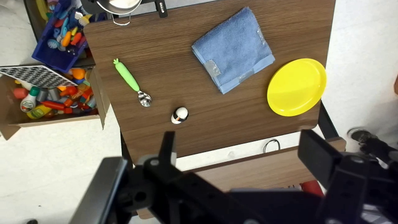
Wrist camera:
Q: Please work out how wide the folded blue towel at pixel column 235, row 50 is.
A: 16.3 centimeters
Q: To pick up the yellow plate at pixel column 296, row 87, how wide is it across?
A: 18.5 centimeters
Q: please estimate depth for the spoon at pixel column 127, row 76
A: 56.1 centimeters
